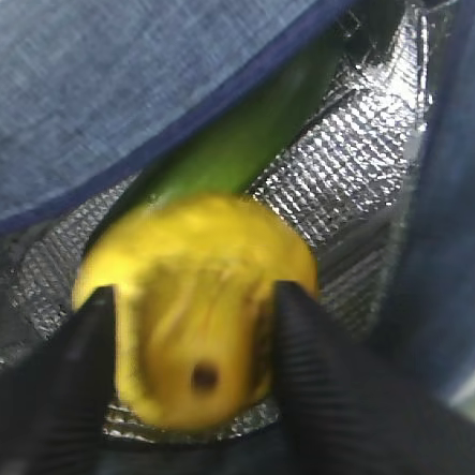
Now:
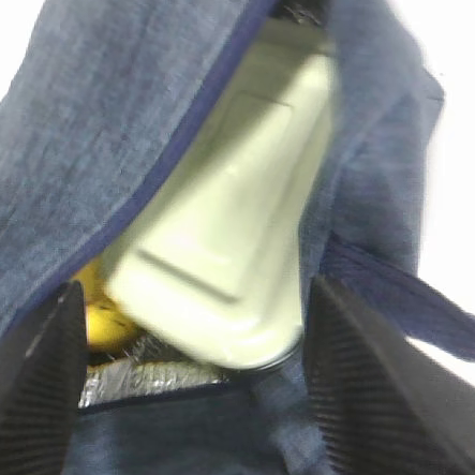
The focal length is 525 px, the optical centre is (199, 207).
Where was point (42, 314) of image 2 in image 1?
on the gripper
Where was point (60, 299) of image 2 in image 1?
on the gripper
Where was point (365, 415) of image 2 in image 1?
on the gripper
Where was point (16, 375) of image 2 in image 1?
on the gripper
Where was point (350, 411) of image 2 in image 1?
on the gripper
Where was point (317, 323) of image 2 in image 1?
on the gripper
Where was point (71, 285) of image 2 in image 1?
on the gripper
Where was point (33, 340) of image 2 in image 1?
on the gripper
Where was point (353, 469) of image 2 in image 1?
on the gripper
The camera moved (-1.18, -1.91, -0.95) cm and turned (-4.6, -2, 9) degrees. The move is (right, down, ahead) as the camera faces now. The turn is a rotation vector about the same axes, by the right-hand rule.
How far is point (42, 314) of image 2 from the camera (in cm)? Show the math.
Same point in image 1: it moves with the camera, so can't triangulate
Depth ≈ 9.9 cm
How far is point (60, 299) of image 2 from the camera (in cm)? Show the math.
Same point in image 1: it moves with the camera, so can't triangulate
Depth ≈ 10.6 cm
